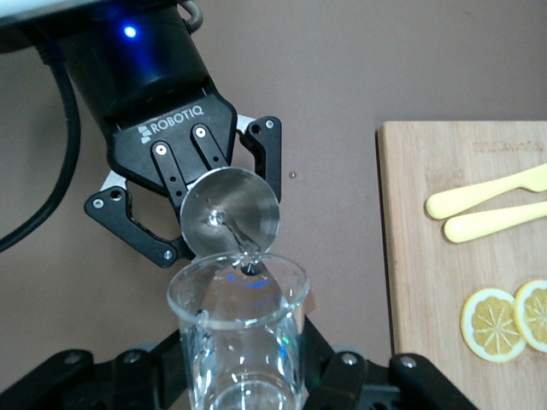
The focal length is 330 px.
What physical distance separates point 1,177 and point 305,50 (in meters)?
0.299

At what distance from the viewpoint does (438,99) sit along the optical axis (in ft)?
1.062

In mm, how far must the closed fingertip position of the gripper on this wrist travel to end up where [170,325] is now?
142

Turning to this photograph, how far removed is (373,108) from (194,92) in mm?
199

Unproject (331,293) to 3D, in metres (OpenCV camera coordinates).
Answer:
(0.048, 0.076, 0.289)

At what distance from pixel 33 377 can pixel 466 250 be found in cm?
30.1

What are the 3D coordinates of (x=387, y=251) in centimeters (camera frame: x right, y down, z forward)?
(9.9, 4.0, 29.2)

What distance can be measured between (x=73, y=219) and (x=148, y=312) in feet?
0.339

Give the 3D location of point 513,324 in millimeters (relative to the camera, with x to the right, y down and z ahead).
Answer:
(199, 99, 274)

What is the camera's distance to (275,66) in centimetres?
31.8

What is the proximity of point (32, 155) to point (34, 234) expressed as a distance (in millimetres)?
70

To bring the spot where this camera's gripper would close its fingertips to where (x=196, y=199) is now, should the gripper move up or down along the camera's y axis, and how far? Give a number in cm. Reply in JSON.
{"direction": "up", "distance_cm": 6.3}

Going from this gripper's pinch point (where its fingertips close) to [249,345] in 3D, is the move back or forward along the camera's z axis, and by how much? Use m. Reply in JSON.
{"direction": "back", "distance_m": 0.045}

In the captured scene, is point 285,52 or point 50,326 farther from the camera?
point 285,52

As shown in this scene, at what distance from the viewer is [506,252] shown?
28.5 cm

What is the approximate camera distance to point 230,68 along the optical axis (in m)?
0.315

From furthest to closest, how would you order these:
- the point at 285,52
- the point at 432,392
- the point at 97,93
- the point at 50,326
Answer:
the point at 285,52, the point at 50,326, the point at 97,93, the point at 432,392

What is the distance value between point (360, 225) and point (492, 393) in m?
0.171

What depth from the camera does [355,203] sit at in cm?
30.2

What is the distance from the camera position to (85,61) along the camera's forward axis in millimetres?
158

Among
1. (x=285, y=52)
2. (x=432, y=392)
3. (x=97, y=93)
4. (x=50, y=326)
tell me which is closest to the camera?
(x=432, y=392)

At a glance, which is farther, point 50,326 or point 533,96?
point 533,96

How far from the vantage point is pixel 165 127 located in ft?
0.573

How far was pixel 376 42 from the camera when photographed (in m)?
0.329

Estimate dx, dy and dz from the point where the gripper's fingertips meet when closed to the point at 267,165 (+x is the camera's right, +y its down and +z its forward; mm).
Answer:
(6, -84, 29)

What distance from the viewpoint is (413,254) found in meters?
0.281

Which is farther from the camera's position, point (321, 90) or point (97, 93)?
point (321, 90)
